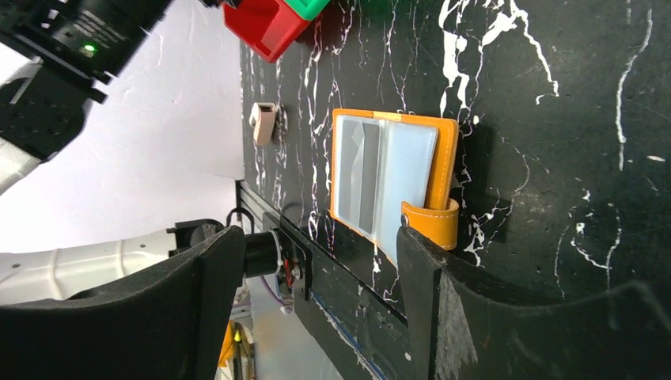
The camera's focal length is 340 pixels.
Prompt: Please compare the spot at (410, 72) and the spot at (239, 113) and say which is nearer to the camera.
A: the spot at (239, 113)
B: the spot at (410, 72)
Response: B: the spot at (410, 72)

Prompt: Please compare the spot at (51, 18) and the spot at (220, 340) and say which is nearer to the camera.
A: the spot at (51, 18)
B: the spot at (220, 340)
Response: B: the spot at (220, 340)

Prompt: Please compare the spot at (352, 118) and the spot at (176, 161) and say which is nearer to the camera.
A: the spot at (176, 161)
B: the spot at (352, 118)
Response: B: the spot at (352, 118)

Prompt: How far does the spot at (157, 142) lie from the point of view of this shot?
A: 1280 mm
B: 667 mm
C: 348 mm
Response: B: 667 mm

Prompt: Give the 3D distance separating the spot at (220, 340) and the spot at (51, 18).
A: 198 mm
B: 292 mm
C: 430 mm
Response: B: 292 mm

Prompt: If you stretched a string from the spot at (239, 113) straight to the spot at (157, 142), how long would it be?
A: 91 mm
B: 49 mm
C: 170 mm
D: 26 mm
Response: C: 170 mm

